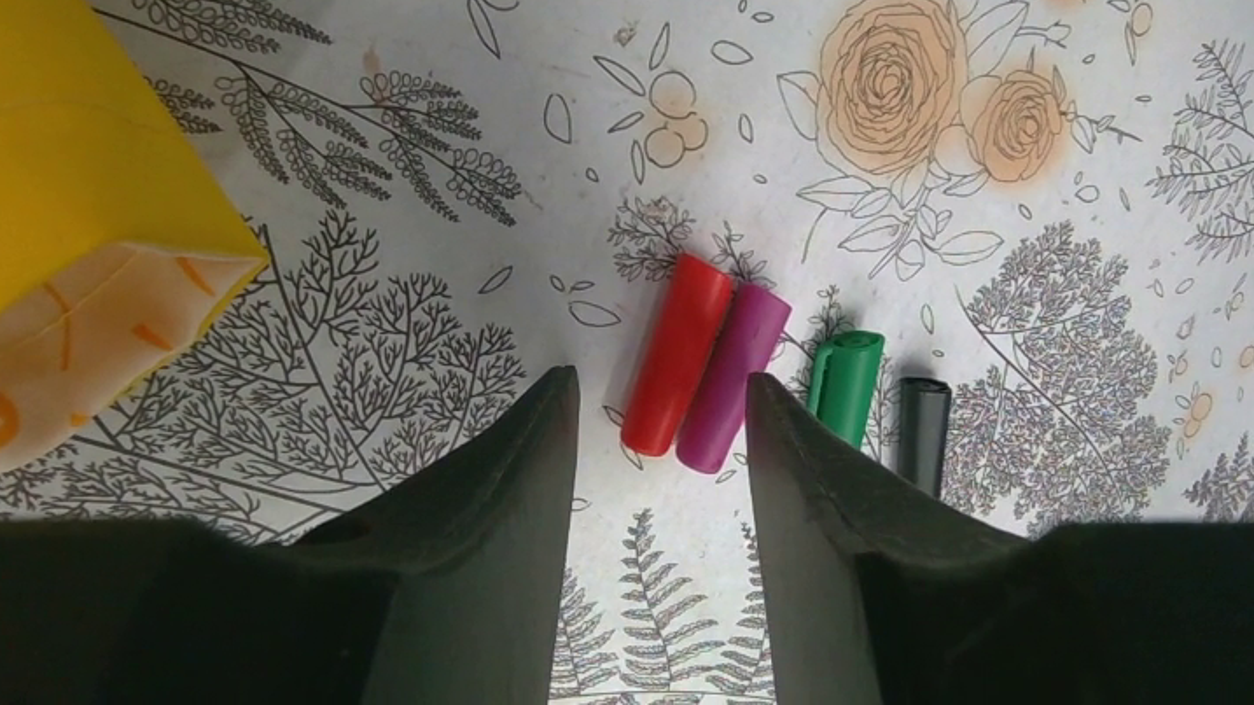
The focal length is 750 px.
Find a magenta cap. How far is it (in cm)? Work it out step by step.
Pixel: (758, 310)
Endpoints: (695, 470), (767, 292)
Apparent size = √((767 - 695)² + (470 - 292)²) = 192 px
Actual size ≈ 4.1 cm
Distance = focal length × actual size / apparent size = 750 × 4.1 / 192 = 16.0 cm
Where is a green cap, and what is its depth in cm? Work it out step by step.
Pixel: (850, 354)
Endpoints: (812, 376), (874, 392)
Apparent size = √((874 - 812)² + (392 - 376)²) = 64 px
Actual size ≈ 1.4 cm
Distance = focal length × actual size / apparent size = 750 × 1.4 / 64 = 16.4 cm
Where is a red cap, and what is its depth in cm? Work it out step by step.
Pixel: (691, 319)
Endpoints: (650, 349), (703, 367)
Apparent size = √((703 - 650)² + (367 - 349)²) = 56 px
Actual size ≈ 1.2 cm
Distance = focal length × actual size / apparent size = 750 × 1.2 / 56 = 16.1 cm
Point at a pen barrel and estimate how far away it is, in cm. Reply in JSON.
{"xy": [922, 390], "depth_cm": 18.2}
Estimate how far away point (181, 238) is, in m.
0.08
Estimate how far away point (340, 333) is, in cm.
13.1
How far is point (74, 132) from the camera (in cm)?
7.0
